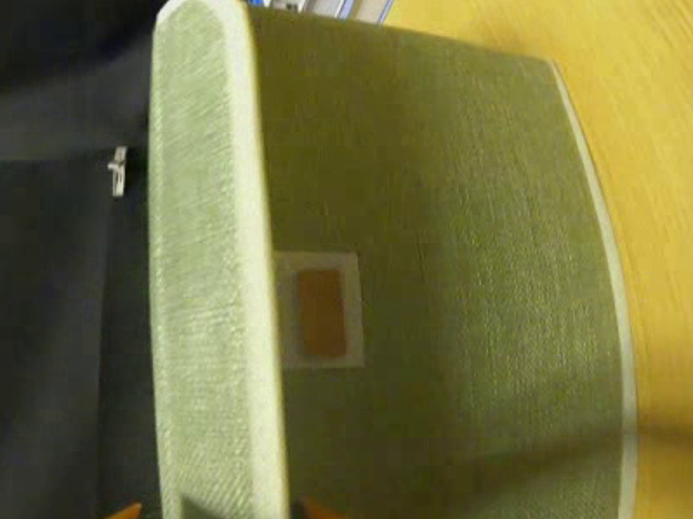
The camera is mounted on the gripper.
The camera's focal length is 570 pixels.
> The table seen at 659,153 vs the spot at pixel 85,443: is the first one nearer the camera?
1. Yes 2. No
1
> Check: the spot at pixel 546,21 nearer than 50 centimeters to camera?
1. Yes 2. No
1
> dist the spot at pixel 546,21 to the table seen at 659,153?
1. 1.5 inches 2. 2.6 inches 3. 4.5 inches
3
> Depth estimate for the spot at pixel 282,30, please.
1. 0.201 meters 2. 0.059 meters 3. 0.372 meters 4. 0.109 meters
1
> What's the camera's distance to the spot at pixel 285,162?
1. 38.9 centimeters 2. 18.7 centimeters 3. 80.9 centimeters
2
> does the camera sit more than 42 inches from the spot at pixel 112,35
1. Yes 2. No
2
